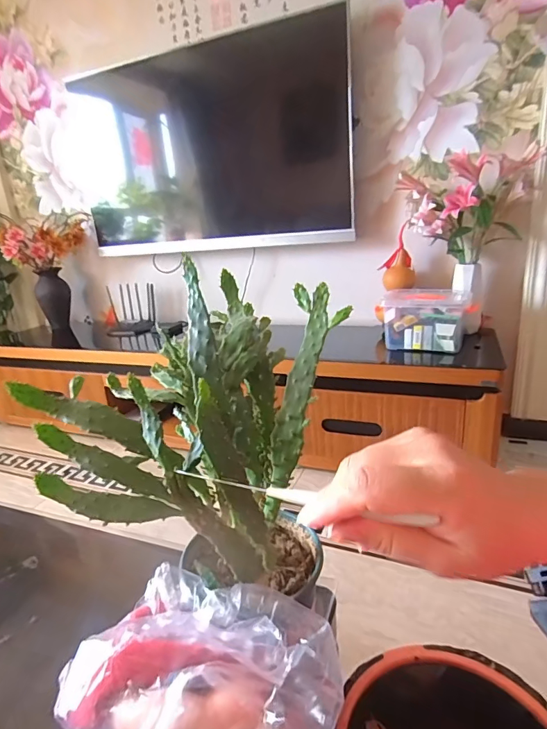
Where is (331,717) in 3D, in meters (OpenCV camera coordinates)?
(0.035, 0.212, 0.254)

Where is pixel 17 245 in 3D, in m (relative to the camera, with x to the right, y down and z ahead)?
(-1.218, -0.564, 2.010)

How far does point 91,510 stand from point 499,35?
1.797 meters

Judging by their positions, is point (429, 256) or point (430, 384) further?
point (429, 256)

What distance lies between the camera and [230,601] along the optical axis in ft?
1.084

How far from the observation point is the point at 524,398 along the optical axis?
156.9 centimetres

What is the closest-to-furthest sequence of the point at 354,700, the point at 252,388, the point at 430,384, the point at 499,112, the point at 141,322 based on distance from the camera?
1. the point at 252,388
2. the point at 354,700
3. the point at 430,384
4. the point at 499,112
5. the point at 141,322

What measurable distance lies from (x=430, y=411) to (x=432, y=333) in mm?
242

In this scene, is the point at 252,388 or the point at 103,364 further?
the point at 103,364

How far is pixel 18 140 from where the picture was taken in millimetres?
2272

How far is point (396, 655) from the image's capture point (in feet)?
1.854

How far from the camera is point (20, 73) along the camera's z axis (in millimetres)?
2166

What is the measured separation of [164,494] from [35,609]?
0.375 metres

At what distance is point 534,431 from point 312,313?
60.94 inches

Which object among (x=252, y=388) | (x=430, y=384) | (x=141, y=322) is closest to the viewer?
(x=252, y=388)

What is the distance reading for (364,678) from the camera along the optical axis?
1.775ft

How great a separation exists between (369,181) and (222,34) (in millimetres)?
816

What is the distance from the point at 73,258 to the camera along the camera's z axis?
222.9 centimetres

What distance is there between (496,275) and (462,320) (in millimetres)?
347

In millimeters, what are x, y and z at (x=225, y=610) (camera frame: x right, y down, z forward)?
(-37, 190, 328)

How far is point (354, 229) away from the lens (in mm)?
1529

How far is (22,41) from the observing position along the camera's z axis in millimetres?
2128
